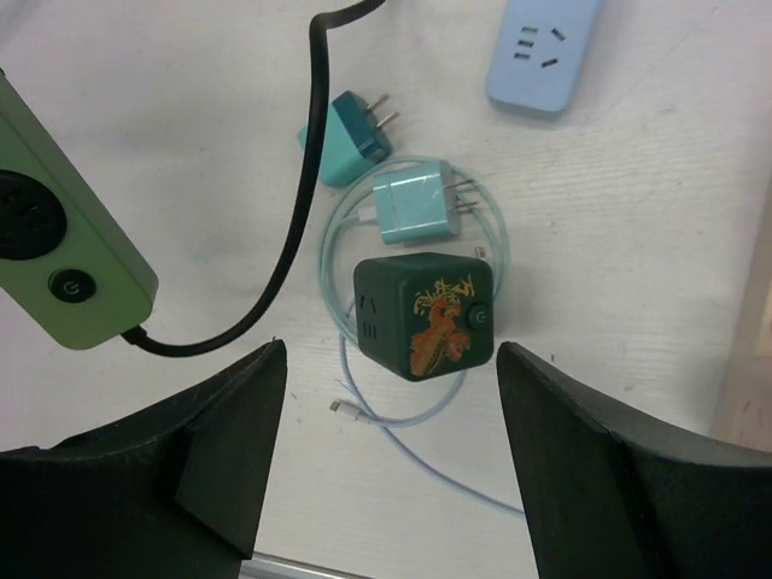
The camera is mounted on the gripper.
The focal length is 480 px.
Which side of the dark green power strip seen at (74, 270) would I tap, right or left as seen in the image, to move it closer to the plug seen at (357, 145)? left
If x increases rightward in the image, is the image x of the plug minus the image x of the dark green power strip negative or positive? positive
